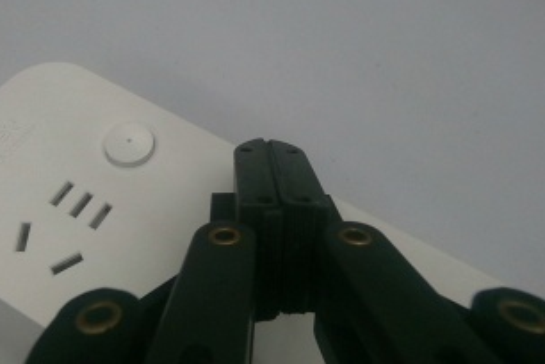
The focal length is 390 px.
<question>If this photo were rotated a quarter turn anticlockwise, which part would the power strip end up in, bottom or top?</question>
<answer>bottom</answer>
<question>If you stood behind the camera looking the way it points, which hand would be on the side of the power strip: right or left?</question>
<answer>left</answer>
